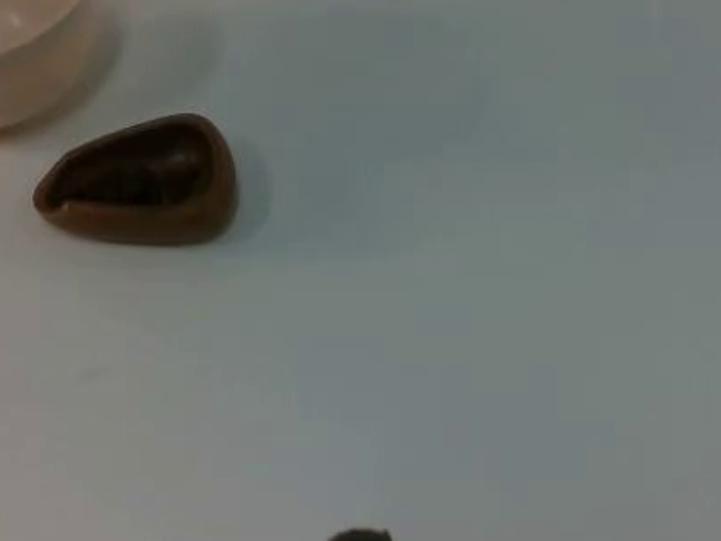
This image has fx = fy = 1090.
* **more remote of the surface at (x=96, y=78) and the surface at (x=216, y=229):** the surface at (x=96, y=78)
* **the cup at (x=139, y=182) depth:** 54.5 centimeters
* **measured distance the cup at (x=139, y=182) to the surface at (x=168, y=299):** 6.4 centimeters
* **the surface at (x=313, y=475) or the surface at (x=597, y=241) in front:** the surface at (x=313, y=475)
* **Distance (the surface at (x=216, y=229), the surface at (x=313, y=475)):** 14.7 centimeters
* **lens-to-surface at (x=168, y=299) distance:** 51.9 centimeters
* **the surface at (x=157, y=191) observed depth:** 54.4 centimeters
